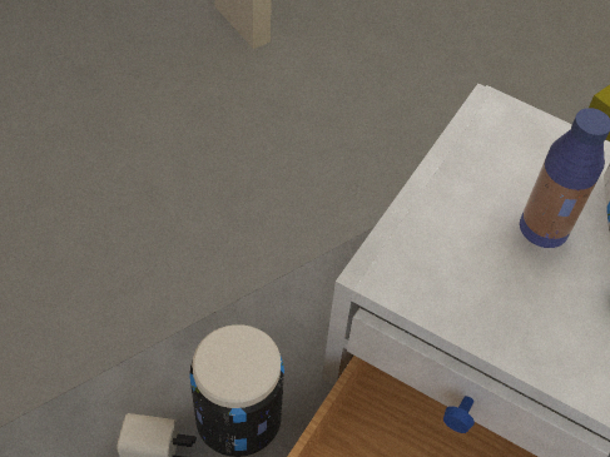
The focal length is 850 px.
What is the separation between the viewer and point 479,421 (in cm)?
75.8

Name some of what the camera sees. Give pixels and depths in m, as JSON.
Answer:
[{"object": "jar", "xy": [237, 390], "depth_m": 0.751}]

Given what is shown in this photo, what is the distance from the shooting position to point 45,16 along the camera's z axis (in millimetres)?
2213

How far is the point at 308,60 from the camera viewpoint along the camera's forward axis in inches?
85.58

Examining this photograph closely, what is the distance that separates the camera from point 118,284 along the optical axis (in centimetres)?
175.0

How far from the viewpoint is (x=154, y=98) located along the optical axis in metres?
2.066

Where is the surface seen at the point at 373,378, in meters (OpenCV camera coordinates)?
(0.072, 0.157, 0.878)

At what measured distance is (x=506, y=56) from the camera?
2227 millimetres

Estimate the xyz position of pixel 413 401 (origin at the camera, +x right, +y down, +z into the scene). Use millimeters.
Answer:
(112, 178, 865)

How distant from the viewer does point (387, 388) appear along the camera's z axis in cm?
87.2

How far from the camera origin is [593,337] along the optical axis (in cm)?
72.4
